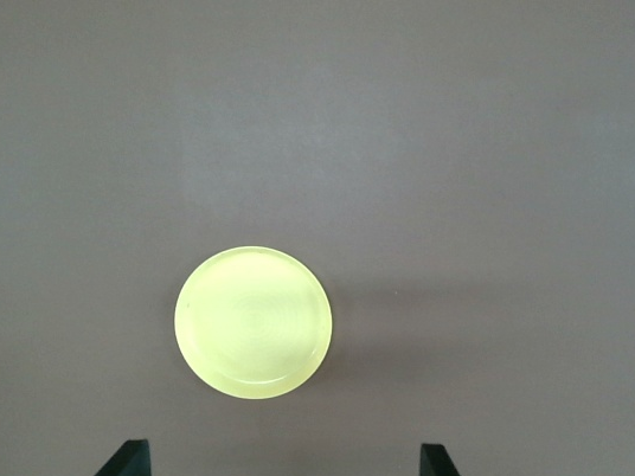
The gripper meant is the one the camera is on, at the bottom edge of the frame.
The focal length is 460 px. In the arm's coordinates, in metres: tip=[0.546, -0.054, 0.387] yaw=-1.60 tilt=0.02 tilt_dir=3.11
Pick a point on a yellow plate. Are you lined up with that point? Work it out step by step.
Yellow plate: pixel (251, 314)
Going straight down, the gripper lands at: (307, 291)
Offset right in the picture ≈ -0.067 m
Offset up in the picture ≈ -0.027 m
Picture right, in the arm's axes = (cos(yaw), sin(yaw)) = (cos(-1.60), sin(-1.60)) = (-0.029, -1.000)
Picture up, in the arm's axes = (-sin(yaw), cos(yaw)) = (1.000, -0.029)
Move = offset right × picture right + offset up × picture up = -0.067 × (-0.029, -1.000) + (-0.027) × (1.000, -0.029) = (-0.025, 0.068) m
Target = tip + move = (0.546, -0.054) + (-0.025, 0.068) = (0.521, 0.014) m
Length of the move = √((-0.025)² + 0.068²) = 0.072 m
Lined up (within 0.02 m)? 0.072 ≥ 0.02, so no
